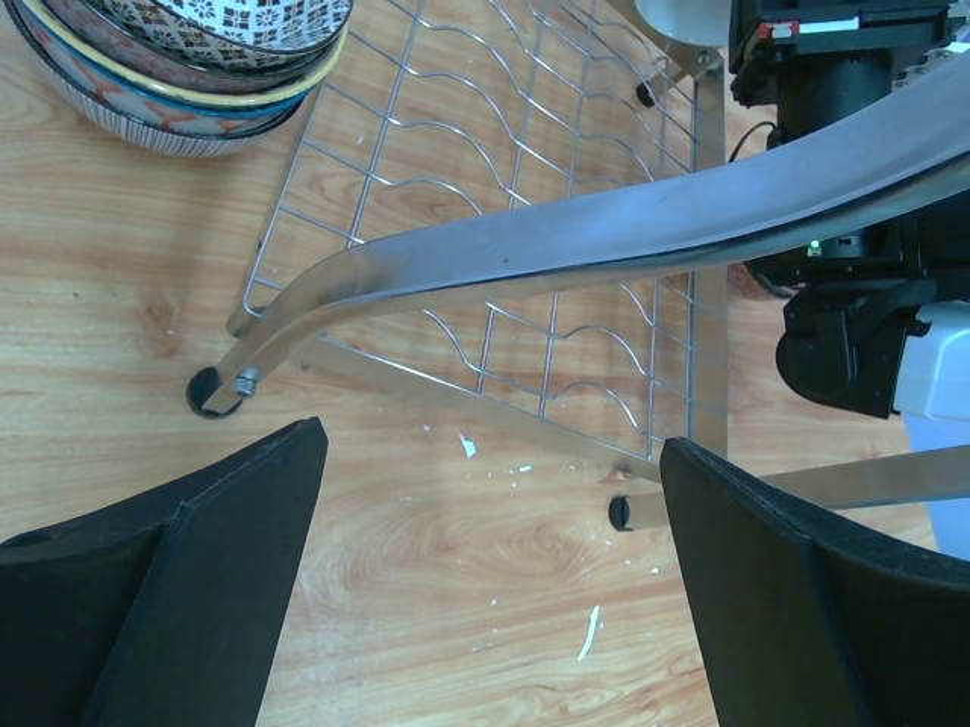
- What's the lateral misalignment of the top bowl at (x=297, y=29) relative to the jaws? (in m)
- Left 0.081 m.
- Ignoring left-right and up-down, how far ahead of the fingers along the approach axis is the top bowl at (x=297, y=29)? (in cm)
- 17.0 cm.
